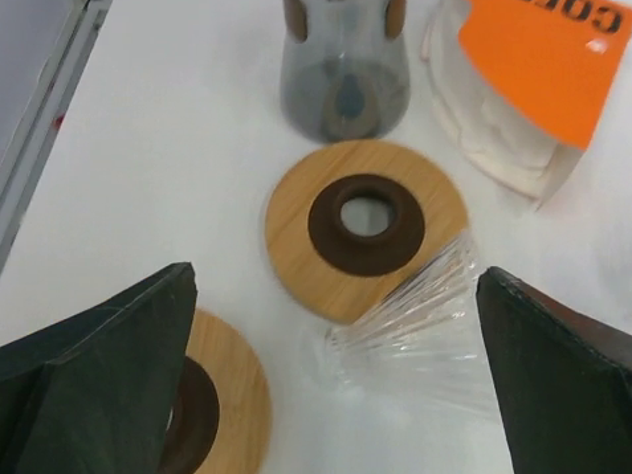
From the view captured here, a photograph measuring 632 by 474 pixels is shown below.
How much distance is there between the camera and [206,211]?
32.6 centimetres

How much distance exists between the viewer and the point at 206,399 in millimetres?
262

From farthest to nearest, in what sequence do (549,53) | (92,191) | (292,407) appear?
1. (92,191)
2. (549,53)
3. (292,407)

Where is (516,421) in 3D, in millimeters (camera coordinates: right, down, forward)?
(45, 42, 117)

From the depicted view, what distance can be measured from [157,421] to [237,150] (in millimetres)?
246

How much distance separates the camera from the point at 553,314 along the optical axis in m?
0.104

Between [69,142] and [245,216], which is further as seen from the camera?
[69,142]

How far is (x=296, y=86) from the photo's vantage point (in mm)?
323

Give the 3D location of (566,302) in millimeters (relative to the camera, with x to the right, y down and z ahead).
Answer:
(141, 37, 287)

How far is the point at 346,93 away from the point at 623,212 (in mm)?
185

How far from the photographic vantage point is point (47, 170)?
0.350 metres

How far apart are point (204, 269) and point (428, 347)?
0.445 ft

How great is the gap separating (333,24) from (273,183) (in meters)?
0.108

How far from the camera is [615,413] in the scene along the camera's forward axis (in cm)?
7.4

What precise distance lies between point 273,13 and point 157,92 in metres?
0.113

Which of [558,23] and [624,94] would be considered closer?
[558,23]

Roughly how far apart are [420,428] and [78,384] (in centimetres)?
21.1

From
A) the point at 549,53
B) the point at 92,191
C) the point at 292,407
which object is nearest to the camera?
the point at 292,407

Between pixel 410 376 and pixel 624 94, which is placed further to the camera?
pixel 624 94

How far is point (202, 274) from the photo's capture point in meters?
0.307

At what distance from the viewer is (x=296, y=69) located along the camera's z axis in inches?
12.18

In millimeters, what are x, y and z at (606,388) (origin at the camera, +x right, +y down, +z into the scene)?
(44, 23, 77)

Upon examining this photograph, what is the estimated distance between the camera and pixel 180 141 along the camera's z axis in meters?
0.353
